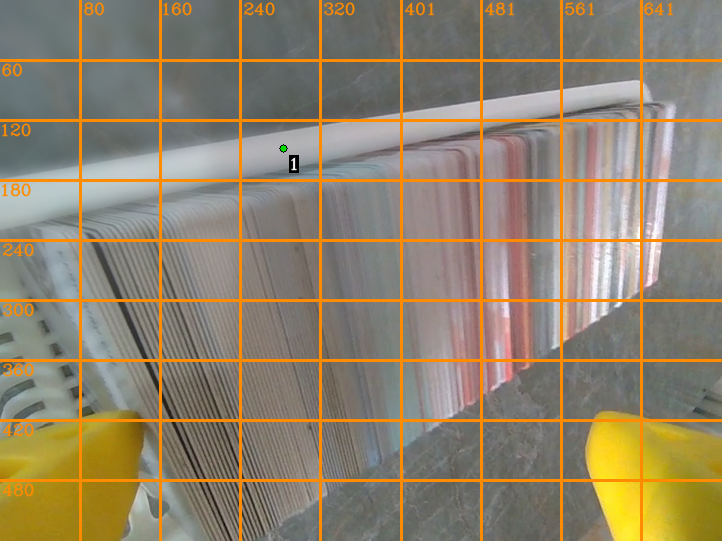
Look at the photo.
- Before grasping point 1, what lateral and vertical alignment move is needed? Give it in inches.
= 0.8 to the left, then 2.1 up
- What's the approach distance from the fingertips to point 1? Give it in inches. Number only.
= 1.4
